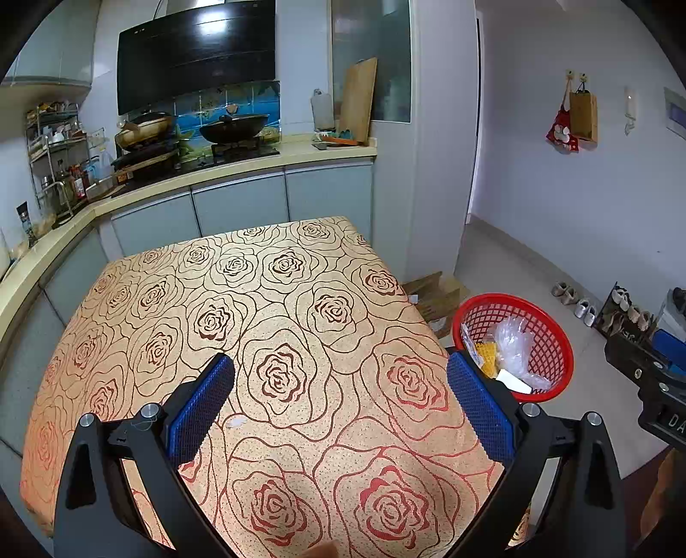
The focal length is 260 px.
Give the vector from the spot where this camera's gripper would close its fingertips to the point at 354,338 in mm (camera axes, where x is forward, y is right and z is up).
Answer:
(188, 17, -35)

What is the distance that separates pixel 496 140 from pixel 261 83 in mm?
1808

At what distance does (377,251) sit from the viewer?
123.2 cm

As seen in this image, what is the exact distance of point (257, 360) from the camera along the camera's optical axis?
0.29 meters

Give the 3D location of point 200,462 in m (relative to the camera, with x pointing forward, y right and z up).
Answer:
(0.182, -0.134, -0.172)

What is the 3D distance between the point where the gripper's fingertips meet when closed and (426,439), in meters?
0.16

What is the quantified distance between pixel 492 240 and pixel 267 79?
205.3cm

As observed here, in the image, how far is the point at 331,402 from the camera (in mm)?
247

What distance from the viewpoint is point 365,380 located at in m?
0.27

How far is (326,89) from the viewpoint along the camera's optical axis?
1219 millimetres

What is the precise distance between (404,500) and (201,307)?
0.37 metres

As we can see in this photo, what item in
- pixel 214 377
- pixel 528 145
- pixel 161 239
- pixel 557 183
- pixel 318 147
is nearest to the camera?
pixel 214 377

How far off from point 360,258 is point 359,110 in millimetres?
827

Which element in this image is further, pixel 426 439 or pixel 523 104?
pixel 523 104

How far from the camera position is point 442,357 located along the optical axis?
287mm

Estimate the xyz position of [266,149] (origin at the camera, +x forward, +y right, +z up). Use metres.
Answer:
(1.046, -0.336, 0.592)

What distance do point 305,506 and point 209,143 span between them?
1524 millimetres

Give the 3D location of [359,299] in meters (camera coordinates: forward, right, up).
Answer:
(0.377, 0.027, -0.026)

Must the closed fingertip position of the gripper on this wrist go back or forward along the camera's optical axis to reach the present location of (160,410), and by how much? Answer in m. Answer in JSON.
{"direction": "back", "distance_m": 0.068}

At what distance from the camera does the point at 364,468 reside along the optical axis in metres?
0.19

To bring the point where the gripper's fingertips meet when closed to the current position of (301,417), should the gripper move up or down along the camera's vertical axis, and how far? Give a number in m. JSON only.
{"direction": "down", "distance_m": 0.098}

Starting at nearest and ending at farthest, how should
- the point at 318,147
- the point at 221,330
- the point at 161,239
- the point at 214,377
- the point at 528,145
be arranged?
1. the point at 214,377
2. the point at 221,330
3. the point at 161,239
4. the point at 318,147
5. the point at 528,145

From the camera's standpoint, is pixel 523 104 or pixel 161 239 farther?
pixel 523 104

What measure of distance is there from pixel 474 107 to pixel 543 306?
1.25 metres

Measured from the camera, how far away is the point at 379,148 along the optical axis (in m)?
0.96

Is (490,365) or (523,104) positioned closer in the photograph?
(490,365)

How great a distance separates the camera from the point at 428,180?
86.0 centimetres
